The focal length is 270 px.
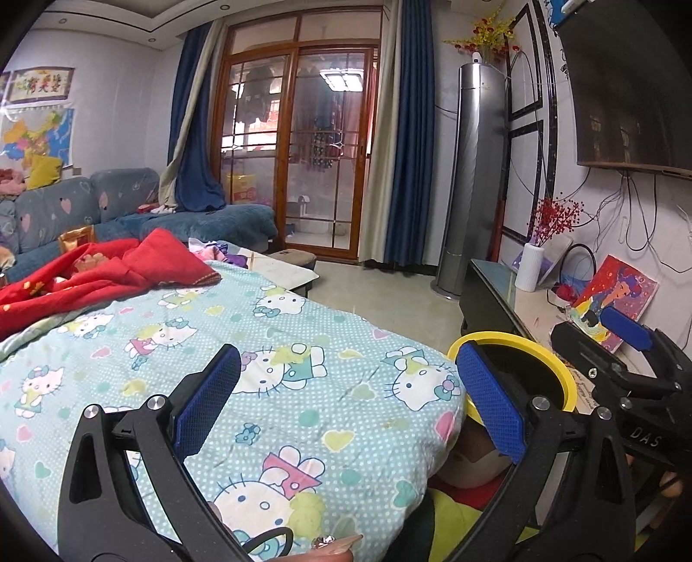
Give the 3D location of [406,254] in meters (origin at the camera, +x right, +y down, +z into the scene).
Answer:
(0.496, -0.172, 2.132)

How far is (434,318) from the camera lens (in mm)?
1581

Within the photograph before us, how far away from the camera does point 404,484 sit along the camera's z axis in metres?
0.169

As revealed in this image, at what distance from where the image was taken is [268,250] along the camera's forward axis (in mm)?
2528

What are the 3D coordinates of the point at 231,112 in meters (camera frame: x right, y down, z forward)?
(-1.225, -1.746, 2.276)

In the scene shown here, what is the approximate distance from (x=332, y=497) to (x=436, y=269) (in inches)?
88.97

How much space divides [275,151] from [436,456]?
8.812 ft

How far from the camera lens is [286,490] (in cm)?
15.3

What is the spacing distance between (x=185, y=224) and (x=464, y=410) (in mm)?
1924

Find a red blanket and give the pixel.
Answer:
(108, 273)

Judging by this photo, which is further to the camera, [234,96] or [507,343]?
[234,96]

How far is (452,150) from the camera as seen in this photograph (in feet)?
6.235

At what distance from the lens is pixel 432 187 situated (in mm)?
2038

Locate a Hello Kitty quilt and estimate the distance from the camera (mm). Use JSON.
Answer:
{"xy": [277, 389], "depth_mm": 271}

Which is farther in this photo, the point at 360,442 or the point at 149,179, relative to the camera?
the point at 149,179

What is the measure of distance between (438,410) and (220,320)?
0.337m

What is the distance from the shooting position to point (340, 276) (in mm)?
2141

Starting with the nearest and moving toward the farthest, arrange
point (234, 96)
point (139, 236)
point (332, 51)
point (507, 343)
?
1. point (507, 343)
2. point (139, 236)
3. point (332, 51)
4. point (234, 96)

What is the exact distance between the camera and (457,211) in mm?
1726
